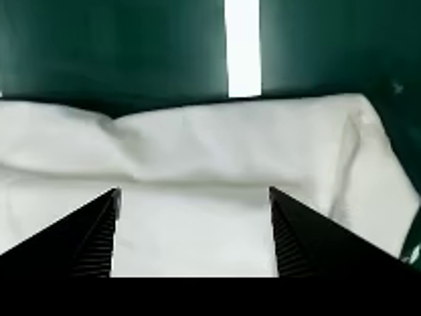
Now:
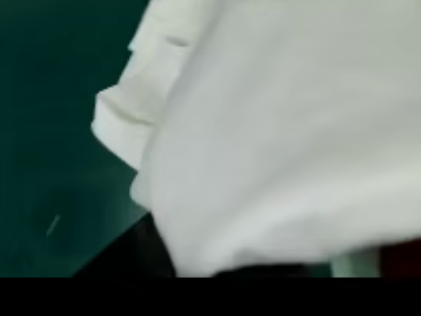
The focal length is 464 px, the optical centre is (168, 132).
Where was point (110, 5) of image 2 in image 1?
out of view
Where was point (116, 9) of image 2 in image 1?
out of view
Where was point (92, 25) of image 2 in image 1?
out of view
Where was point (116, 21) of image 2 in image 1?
out of view
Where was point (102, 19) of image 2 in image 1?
out of view
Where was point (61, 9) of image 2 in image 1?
out of view
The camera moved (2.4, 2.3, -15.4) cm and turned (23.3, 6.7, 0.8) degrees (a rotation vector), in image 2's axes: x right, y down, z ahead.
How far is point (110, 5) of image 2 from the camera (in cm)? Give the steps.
Same point in image 1: out of view, so can't triangulate
Depth by eye ≈ 44.0 cm
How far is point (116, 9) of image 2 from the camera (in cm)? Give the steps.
Same point in image 1: out of view, so can't triangulate
Depth by eye ≈ 43.7 cm
